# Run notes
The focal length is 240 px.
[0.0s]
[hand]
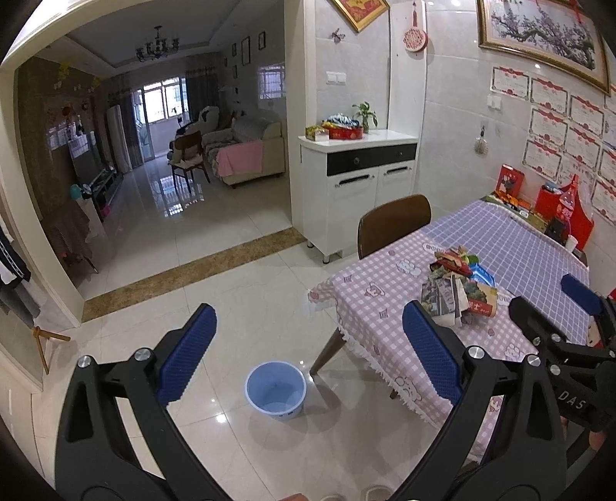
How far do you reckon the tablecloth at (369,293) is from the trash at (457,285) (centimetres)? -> Roughly 23 centimeters
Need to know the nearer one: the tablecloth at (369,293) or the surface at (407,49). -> The tablecloth at (369,293)
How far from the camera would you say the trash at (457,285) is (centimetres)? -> Roughly 49 centimeters
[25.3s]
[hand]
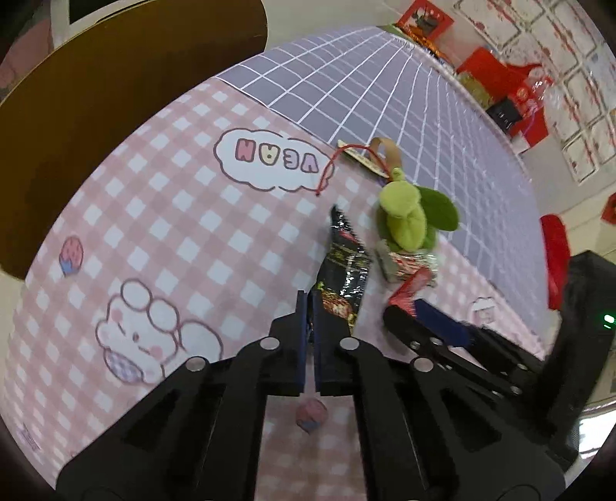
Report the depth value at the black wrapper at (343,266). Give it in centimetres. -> Roughly 15 centimeters
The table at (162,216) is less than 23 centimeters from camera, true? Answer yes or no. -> Yes
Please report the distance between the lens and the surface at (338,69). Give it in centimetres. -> Roughly 26 centimeters
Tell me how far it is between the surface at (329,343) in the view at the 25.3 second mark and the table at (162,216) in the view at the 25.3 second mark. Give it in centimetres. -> Roughly 12 centimeters
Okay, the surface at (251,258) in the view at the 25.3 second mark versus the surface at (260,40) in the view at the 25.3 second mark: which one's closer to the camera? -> The surface at (251,258) in the view at the 25.3 second mark
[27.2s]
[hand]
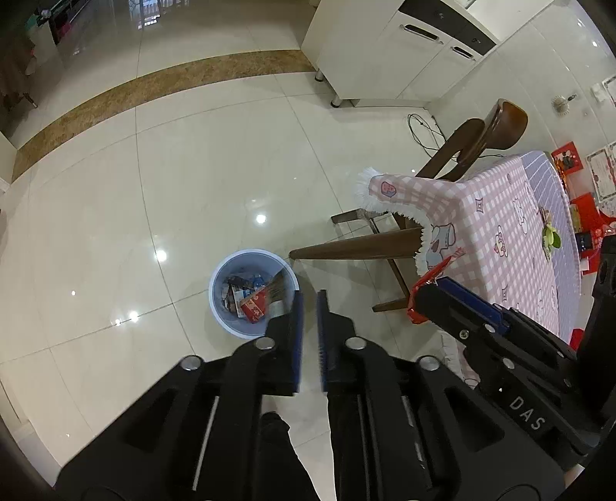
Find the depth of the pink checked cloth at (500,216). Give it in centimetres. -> Roughly 30 centimeters
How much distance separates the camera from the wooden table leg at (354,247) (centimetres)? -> Roughly 59 centimeters
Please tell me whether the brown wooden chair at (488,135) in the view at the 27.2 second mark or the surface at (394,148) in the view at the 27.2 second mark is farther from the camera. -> The surface at (394,148) in the view at the 27.2 second mark
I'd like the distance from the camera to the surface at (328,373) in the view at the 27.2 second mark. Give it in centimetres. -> Roughly 7 centimeters
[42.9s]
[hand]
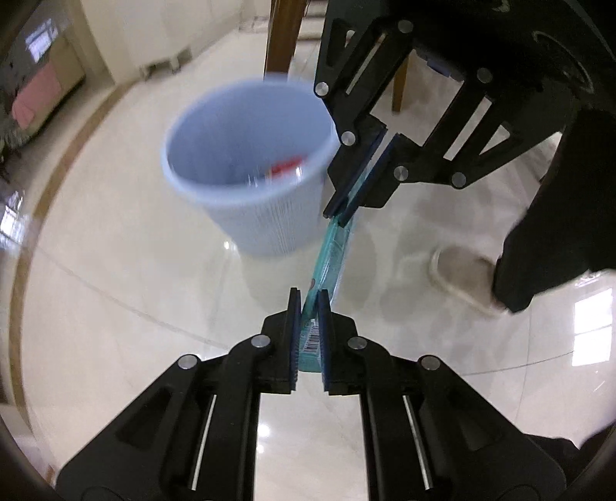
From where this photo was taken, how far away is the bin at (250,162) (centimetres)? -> Roughly 37 centimeters
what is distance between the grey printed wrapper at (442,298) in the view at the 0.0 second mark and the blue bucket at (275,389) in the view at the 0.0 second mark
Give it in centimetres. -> Roughly 87 centimeters
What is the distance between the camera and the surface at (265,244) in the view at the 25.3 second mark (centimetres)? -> Roughly 15 centimeters
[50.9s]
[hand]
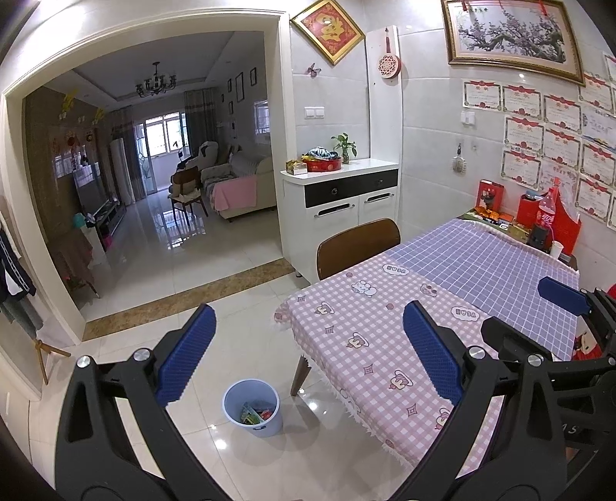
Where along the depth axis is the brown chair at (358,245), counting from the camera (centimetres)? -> Roughly 91 centimeters
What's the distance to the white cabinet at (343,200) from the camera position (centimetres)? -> Roughly 158 centimeters
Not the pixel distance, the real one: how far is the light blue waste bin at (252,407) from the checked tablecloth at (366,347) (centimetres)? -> Roughly 80 centimeters
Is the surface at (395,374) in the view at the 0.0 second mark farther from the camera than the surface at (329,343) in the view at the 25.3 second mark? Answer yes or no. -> Yes
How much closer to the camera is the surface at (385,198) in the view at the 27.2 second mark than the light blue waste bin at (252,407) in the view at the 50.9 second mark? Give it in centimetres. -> 53 centimeters
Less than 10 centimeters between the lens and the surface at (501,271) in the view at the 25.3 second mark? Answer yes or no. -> No
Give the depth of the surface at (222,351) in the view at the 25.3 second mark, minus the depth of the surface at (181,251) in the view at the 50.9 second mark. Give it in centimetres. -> -233 centimeters
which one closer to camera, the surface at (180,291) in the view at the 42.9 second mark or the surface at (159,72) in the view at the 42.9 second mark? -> The surface at (180,291) in the view at the 42.9 second mark
